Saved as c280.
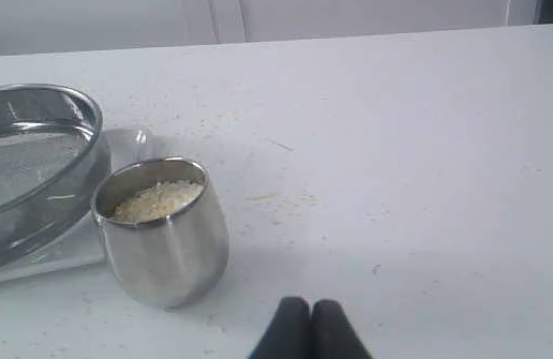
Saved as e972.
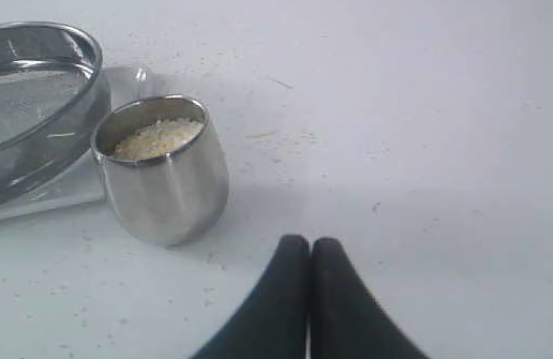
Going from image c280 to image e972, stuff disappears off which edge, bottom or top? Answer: top
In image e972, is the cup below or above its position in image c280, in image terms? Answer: above
